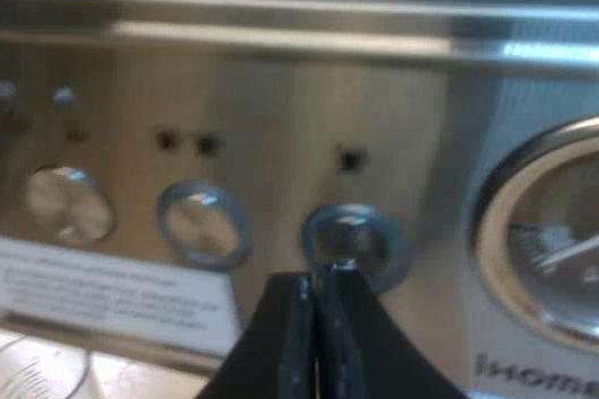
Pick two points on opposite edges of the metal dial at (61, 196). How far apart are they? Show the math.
True span: about 1.9 cm
Opposite edges: (42, 169), (93, 242)
Span in the image = sqrt((93 - 42)^2 + (242 - 169)^2) = 89 px
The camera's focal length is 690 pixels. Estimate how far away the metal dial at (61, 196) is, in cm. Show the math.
Depth = focal length * true span / span in the image = 690 * 1.9 / 89 = 14.7 cm
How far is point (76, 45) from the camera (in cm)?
12.0
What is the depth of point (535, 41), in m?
0.094
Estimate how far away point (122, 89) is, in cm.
12.2
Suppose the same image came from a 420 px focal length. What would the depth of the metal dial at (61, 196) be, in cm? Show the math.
Depth = focal length * true span / span in the image = 420 * 1.9 / 89 = 9.0 cm
